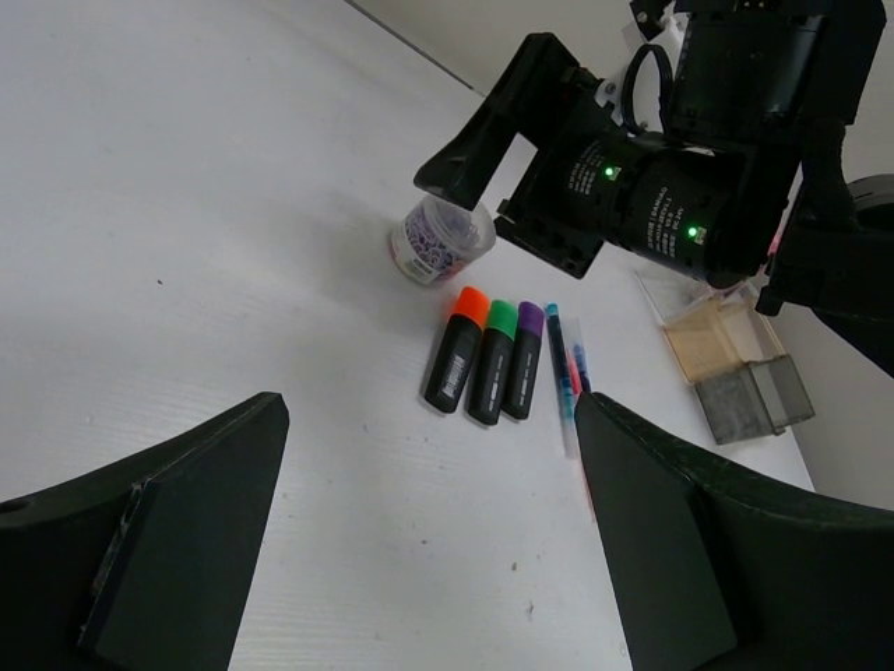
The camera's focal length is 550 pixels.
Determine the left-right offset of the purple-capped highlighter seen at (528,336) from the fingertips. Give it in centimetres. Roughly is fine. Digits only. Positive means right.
7
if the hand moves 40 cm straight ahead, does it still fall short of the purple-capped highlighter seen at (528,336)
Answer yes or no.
no
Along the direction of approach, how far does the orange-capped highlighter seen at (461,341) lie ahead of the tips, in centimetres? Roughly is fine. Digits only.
16
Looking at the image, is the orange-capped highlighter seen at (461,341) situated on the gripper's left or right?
right
